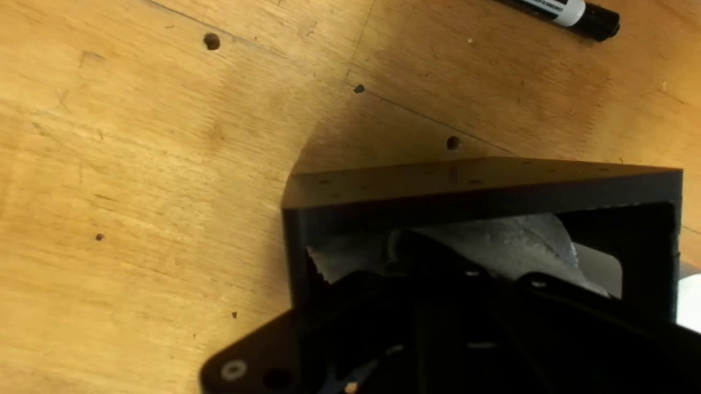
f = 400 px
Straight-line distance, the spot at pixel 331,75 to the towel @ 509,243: 0.148 metres.
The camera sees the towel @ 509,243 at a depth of 0.155 metres.
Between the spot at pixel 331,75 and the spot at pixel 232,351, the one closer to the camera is the spot at pixel 232,351.
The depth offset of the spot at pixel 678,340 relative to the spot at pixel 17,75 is -0.127 metres.
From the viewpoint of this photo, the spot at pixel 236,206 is 0.248 metres away.
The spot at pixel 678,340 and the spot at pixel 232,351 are 0.104 metres apart.
